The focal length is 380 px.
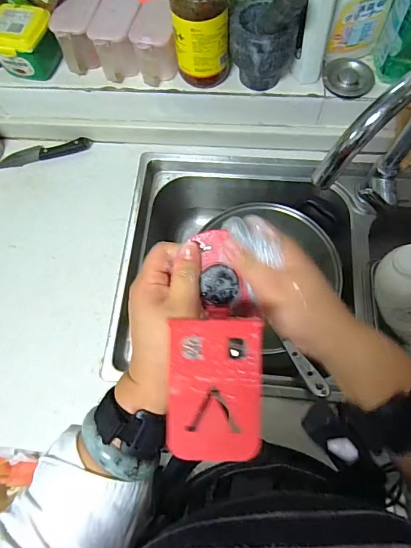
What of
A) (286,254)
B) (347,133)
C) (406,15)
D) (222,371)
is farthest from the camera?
(406,15)

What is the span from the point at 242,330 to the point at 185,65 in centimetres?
50.8

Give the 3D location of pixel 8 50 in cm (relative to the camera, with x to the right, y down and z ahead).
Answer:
(-31.7, -36.0, 59.3)

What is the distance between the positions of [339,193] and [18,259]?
2.013 feet

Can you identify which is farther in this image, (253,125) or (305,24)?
(253,125)

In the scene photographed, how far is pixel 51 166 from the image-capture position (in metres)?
0.770

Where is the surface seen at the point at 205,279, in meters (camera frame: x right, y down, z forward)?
(0.000, 0.004, 0.313)

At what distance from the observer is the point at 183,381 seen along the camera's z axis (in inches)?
9.92

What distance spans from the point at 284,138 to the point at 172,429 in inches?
23.48

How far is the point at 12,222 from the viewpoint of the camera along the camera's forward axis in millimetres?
745

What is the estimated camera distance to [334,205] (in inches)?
28.27

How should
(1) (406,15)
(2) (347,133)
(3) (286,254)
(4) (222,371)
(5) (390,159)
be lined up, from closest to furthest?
(4) (222,371) < (3) (286,254) < (2) (347,133) < (1) (406,15) < (5) (390,159)

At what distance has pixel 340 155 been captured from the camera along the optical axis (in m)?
0.405

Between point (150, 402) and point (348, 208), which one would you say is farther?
point (348, 208)

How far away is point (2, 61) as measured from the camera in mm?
632

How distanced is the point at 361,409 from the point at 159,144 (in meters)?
0.620

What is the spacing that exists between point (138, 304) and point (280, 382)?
1.293 ft

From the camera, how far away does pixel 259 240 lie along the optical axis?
0.962 ft

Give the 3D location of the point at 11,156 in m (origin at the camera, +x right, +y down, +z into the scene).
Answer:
(-0.401, -0.244, 0.779)

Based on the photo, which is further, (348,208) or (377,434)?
(348,208)

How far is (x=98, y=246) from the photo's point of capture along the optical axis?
71.0 cm

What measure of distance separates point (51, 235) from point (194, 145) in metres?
0.331

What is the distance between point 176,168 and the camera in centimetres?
75.7
